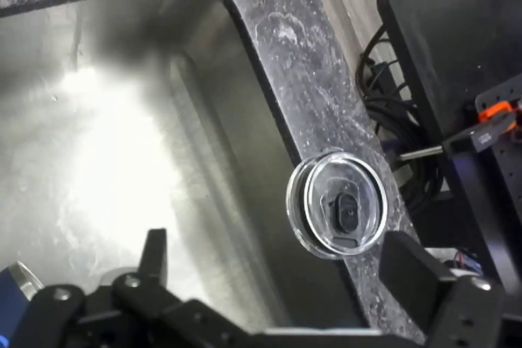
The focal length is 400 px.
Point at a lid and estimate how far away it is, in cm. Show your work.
Location: (336, 192)
Edge pixels: (321, 156), (354, 255)
Span in pixels = √((354 − 321)² + (255 − 156)²) = 104 px
Real span ≈ 8.1 cm
Depth = focal length × real span ÷ span in pixels = 400 × 8.1 ÷ 104 = 31.2 cm
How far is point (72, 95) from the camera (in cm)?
38.9
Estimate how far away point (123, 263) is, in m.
0.397
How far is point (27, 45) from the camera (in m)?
0.322
